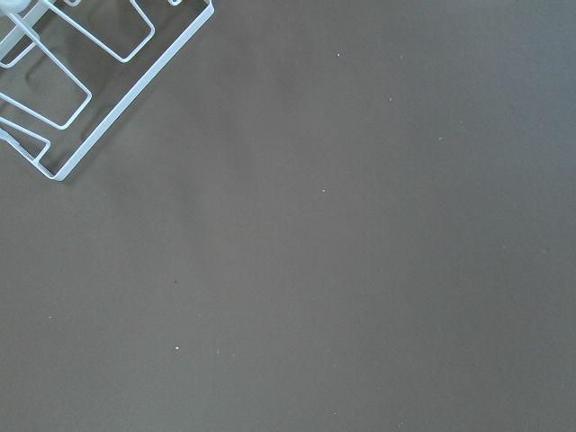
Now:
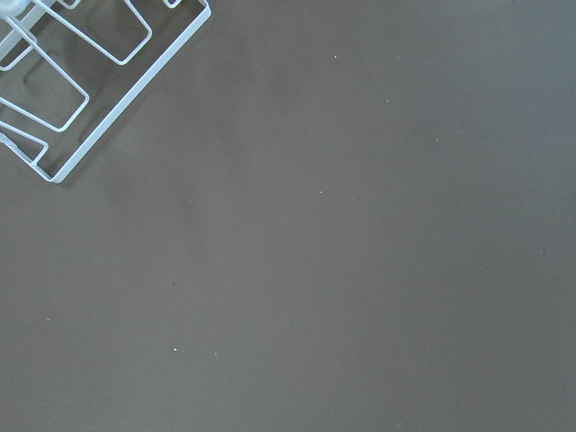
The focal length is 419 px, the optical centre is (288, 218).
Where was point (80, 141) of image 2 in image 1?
[82, 139]
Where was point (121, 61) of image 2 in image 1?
[123, 59]
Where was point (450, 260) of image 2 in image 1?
[453, 259]
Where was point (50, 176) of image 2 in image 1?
[52, 174]
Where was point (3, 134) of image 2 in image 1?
[4, 131]
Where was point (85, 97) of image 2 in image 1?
[88, 95]
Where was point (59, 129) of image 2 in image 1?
[62, 126]
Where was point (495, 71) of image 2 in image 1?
[499, 70]
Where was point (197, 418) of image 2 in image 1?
[199, 416]
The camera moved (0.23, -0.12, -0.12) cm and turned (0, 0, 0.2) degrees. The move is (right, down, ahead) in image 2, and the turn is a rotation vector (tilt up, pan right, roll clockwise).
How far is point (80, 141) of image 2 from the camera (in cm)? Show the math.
In image 1: (82, 139)
Lens distortion: small
Corrected for the turn = (82, 139) rotated by (0, 0, -0.2) degrees = (82, 140)
Parallax in x = 82 - 80 = 2 px, too small to triangulate
Estimated depth ≈ 40.1 cm
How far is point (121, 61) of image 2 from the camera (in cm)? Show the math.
In image 1: (123, 59)
Lens distortion: small
Corrected for the turn = (123, 59) rotated by (0, 0, -0.2) degrees = (122, 60)
Parallax in x = 122 - 121 = 1 px, too small to triangulate
Estimated depth ≈ 40.5 cm
